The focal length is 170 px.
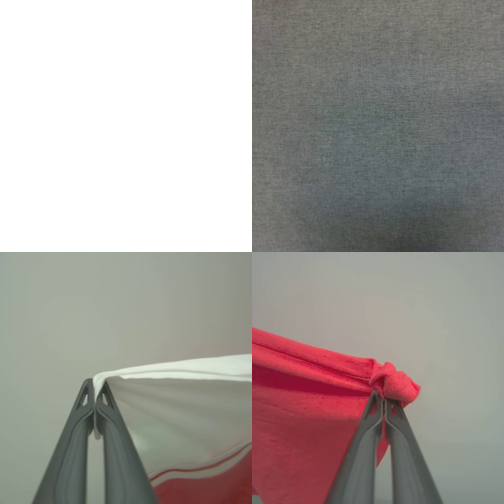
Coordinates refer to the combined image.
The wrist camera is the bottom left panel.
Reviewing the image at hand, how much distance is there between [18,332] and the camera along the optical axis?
0.859 ft

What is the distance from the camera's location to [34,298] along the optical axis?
0.26m

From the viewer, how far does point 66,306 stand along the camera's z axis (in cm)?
28.1

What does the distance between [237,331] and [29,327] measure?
1.340 feet

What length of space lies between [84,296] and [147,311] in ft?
0.40

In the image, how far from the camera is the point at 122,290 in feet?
1.02

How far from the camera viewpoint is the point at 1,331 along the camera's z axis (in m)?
0.25

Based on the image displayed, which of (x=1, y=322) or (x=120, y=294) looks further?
(x=120, y=294)

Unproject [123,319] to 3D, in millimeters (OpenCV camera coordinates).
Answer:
(-4, -110, 327)

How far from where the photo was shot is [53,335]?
0.945ft

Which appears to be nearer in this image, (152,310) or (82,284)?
(82,284)

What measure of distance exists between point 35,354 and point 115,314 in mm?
166

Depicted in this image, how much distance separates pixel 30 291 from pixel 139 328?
208 millimetres

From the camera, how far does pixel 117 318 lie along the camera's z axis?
322mm

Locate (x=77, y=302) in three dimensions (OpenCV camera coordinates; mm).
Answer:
(-84, -134, 286)

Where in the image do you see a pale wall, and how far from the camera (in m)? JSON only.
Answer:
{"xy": [39, 322], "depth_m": 0.271}

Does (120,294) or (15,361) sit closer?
(15,361)

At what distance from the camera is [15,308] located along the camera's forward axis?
0.25m
